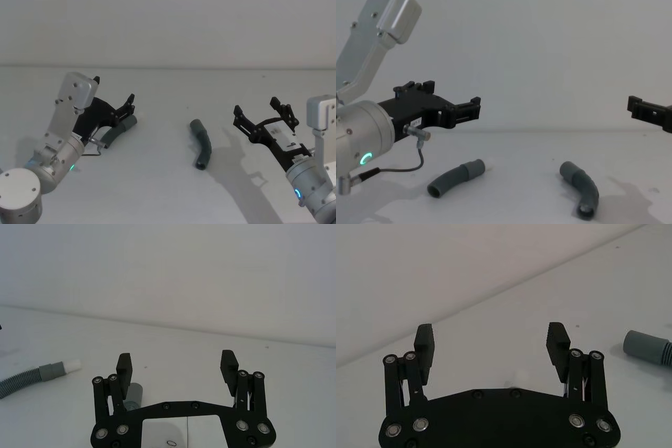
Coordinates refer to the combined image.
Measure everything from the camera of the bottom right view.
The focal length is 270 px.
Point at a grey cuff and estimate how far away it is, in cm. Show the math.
Position in the image: (641, 343)
Opposite edges: (641, 357), (647, 335)
Size in pixels = √((647 − 641)² + (357 − 335)²) = 23 px
Physical size ≈ 2.5 cm
Distance = focal length × physical size ÷ size in pixels = 270 × 2.5 ÷ 23 = 29.3 cm
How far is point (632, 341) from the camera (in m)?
0.288
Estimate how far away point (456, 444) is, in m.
0.090
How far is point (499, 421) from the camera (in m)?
0.097
